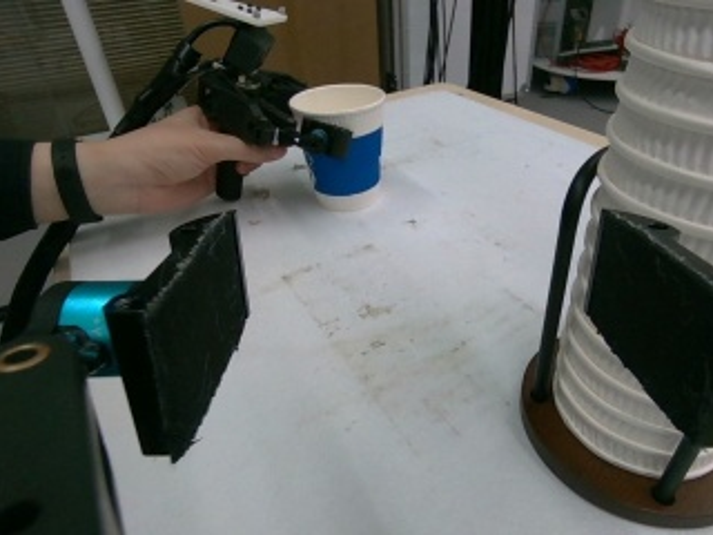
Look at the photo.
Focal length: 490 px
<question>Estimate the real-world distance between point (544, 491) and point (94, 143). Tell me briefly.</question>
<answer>In the real scene, point (544, 491) and point (94, 143) are separated by 14.9 inches, point to point.</answer>
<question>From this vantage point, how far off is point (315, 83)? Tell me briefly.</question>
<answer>From the viewpoint of this photo, point (315, 83) is 78.7 inches away.</answer>
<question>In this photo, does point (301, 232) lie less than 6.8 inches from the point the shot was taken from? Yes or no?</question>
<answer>No</answer>
